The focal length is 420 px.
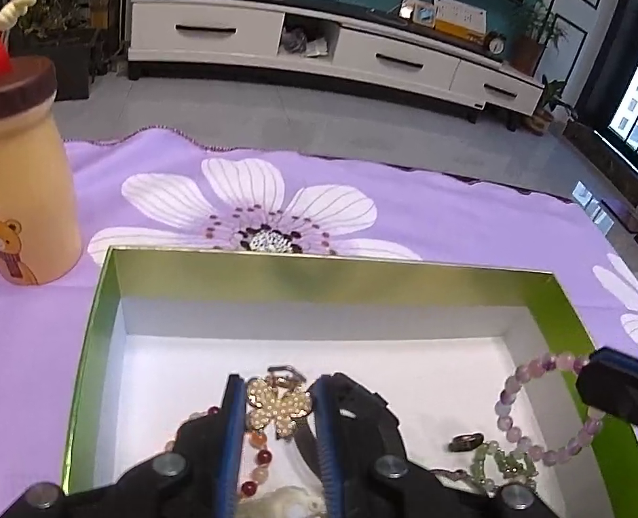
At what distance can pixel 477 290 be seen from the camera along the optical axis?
25.1 centimetres

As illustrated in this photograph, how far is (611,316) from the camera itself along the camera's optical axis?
374mm

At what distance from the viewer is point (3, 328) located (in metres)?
0.200

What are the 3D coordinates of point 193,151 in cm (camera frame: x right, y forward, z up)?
(-11.9, 37.8, 10.4)

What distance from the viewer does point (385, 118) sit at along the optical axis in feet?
5.693

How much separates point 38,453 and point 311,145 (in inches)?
52.54

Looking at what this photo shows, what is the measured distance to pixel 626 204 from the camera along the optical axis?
2.027 meters

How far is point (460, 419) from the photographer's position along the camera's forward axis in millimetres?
240

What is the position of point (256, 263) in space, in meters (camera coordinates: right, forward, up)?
(-0.030, 0.202, -0.002)

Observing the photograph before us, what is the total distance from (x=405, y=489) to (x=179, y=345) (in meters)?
0.187

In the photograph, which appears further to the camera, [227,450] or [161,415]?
[161,415]

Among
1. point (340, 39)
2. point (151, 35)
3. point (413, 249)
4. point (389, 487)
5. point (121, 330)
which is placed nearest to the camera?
point (389, 487)

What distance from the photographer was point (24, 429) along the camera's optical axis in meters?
0.165

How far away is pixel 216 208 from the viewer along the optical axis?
0.335 m

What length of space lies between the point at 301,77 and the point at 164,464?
6.008ft

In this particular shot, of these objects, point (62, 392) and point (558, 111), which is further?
point (558, 111)

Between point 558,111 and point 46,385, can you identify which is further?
point 558,111

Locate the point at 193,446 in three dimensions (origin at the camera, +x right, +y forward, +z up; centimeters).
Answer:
(-2.8, 8.4, -4.2)

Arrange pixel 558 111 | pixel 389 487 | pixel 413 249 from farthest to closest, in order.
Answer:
pixel 558 111
pixel 413 249
pixel 389 487

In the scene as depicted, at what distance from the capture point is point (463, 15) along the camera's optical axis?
181.5 cm

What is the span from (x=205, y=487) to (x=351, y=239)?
0.284m

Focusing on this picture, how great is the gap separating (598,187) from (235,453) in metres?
2.646

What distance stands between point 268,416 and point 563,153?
9.017 ft
